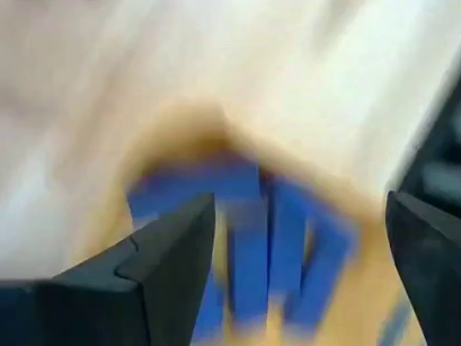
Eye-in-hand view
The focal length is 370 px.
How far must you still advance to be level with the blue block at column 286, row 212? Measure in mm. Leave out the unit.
120
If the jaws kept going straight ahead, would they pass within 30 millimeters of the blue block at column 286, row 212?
no
